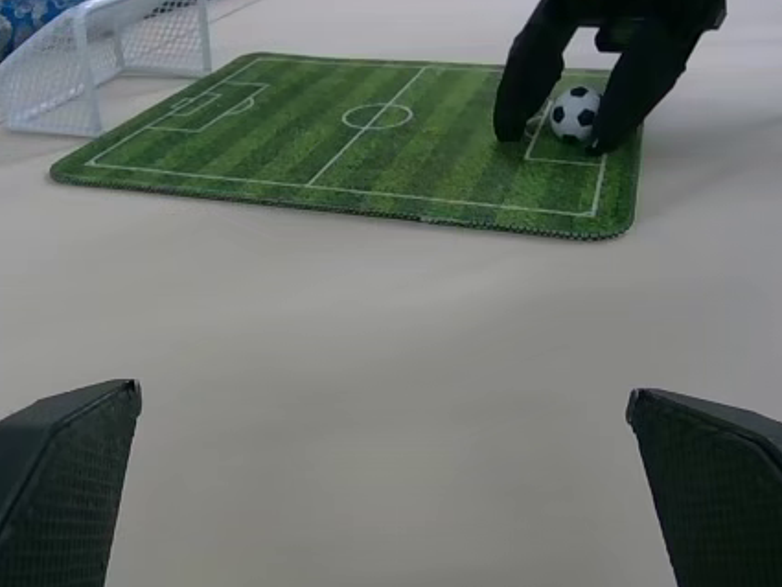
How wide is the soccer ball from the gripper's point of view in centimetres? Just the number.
1.9

